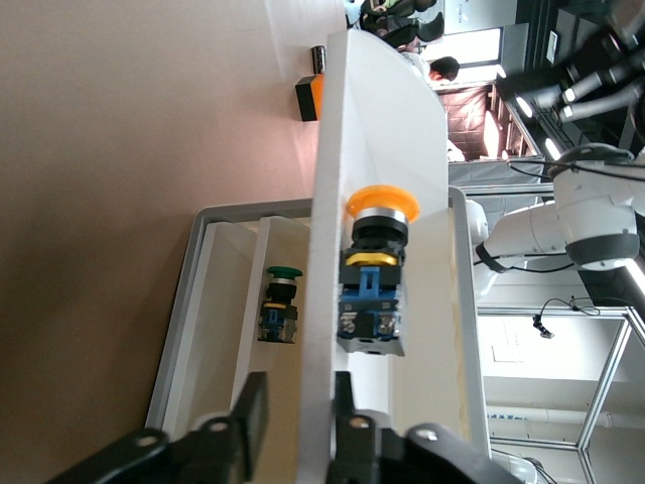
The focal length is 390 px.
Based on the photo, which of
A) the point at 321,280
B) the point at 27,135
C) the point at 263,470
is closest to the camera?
the point at 321,280

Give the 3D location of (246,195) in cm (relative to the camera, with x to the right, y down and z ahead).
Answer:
(-11.5, -7.4, 56.6)

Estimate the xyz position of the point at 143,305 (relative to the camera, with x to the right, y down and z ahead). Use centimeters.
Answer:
(-16.6, 5.4, 35.5)

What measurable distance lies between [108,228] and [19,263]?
0.252ft

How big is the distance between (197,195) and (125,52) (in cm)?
15.5

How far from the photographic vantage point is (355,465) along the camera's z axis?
3.56 inches

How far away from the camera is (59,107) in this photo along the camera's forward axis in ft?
0.91

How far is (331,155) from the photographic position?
193 millimetres

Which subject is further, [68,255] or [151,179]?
[151,179]

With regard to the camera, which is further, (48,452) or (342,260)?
(48,452)

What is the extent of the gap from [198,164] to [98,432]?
278 mm

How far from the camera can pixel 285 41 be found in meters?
0.74

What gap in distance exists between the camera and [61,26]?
0.28 meters

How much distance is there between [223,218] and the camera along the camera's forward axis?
0.43 m

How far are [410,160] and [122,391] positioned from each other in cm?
30.9

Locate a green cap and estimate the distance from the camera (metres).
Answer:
(285, 272), 0.402 metres

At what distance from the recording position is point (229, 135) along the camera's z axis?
0.52 metres

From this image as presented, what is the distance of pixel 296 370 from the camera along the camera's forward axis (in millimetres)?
387
